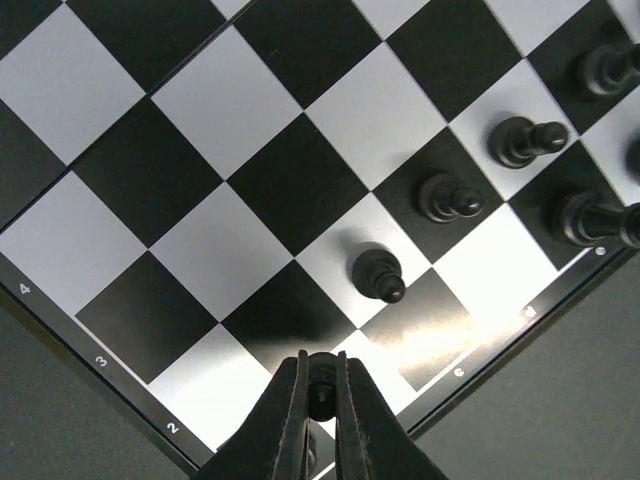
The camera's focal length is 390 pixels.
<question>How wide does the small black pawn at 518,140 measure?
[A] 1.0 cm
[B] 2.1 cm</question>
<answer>[B] 2.1 cm</answer>
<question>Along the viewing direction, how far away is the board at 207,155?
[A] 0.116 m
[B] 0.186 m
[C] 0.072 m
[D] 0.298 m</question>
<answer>[A] 0.116 m</answer>
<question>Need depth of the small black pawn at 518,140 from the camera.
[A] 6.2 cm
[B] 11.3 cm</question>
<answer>[B] 11.3 cm</answer>
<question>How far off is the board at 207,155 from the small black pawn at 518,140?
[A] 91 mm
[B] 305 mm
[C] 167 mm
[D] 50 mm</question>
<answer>[A] 91 mm</answer>
